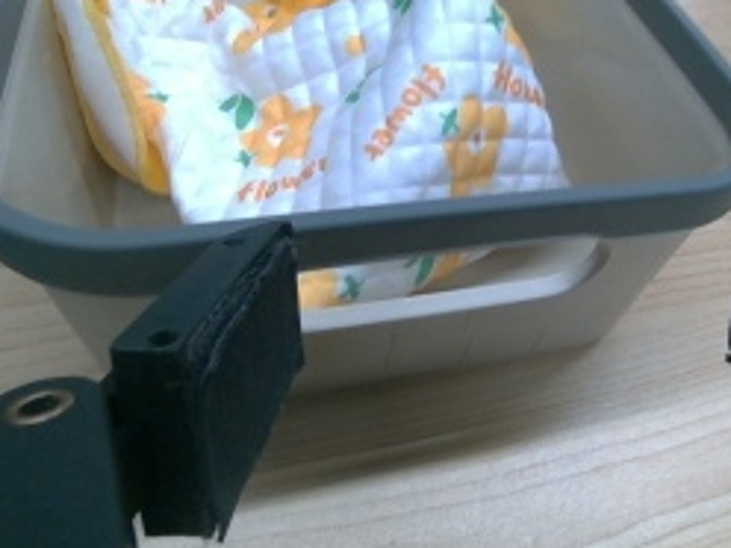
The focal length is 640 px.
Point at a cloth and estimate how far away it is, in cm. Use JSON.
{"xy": [310, 98], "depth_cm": 20.6}
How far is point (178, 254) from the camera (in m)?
0.114
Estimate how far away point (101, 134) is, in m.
0.194
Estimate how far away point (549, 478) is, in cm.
19.1
